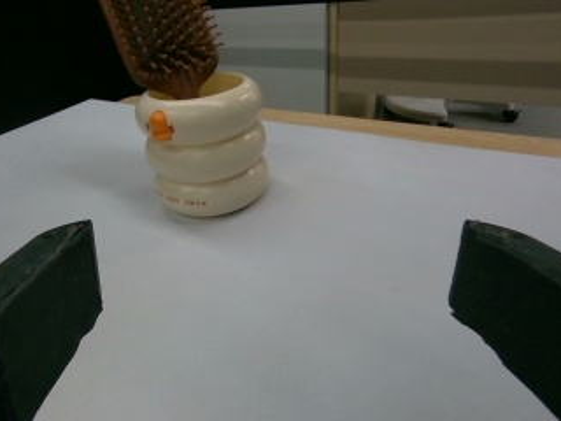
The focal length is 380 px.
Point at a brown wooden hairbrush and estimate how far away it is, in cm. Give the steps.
Position in the image: (160, 42)
Edges: (118, 49), (216, 49)
Span in the image = 216 − 118 = 98 px
True span ≈ 7.8 cm
Depth = focal length × true span ÷ span in the image = 380 × 7.8 ÷ 98 = 30.2 cm
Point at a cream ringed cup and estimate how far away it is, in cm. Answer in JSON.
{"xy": [204, 156], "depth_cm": 28.7}
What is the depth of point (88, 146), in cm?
49.0
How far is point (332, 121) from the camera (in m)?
0.517
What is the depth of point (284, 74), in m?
1.570
